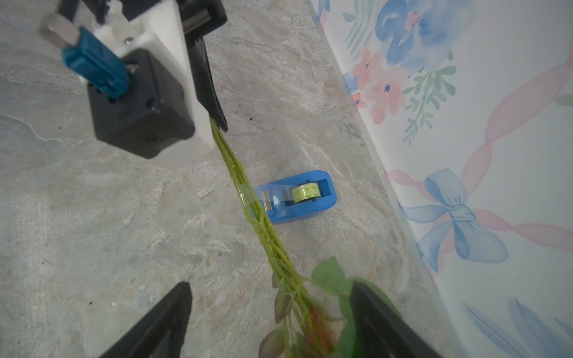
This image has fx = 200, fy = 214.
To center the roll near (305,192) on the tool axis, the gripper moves 39 millimetres right and 44 millimetres down.
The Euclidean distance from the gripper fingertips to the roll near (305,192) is 177 millimetres.
